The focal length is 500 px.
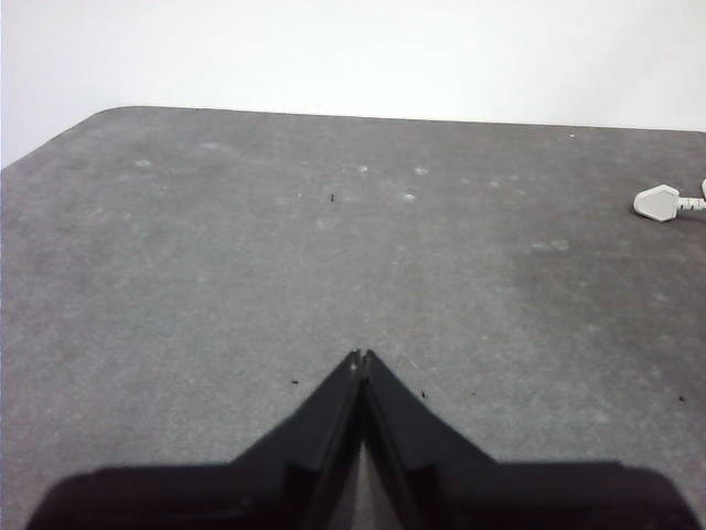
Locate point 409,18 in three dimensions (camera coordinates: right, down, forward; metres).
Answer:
(0.063, -0.320, 0.650)

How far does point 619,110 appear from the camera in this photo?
2.341 feet

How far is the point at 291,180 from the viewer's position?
51.8 cm

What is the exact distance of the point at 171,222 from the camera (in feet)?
1.419

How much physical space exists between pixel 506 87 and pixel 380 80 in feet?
0.578

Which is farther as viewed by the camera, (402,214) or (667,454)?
(402,214)

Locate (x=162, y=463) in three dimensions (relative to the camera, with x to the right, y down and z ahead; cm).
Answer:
(-9.3, 9.3, 23.7)

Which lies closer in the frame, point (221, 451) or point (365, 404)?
point (365, 404)

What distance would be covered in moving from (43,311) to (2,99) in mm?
557

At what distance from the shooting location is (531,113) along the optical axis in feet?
2.351

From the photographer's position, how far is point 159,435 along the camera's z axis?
0.250 m

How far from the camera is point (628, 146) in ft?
2.131

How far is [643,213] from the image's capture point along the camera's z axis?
47.6cm

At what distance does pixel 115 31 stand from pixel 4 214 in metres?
0.355

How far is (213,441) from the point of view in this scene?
0.248 metres

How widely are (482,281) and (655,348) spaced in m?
0.119

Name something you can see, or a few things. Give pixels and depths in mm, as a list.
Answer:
- white plug (659, 202): 468 mm

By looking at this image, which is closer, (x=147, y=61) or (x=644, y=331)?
(x=644, y=331)
